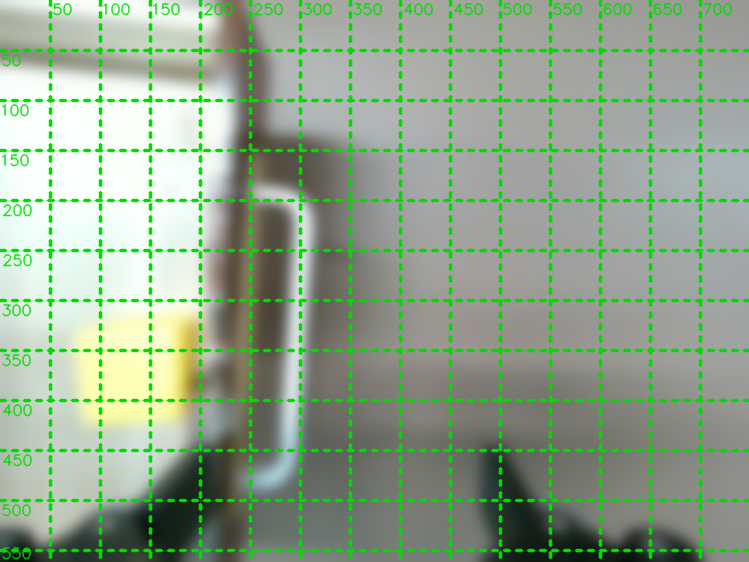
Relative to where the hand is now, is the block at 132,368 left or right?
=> left
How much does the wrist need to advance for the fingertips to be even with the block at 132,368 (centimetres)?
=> roughly 6.3 cm
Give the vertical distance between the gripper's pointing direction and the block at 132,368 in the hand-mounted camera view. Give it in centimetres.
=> 1.6 cm up
